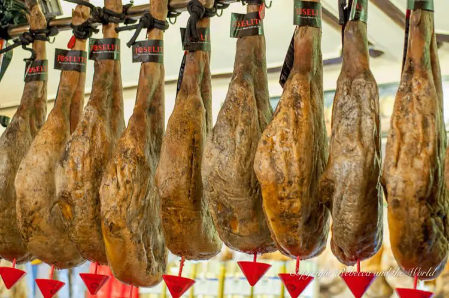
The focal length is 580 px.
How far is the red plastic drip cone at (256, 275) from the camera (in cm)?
183.6
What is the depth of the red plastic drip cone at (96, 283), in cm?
206.2
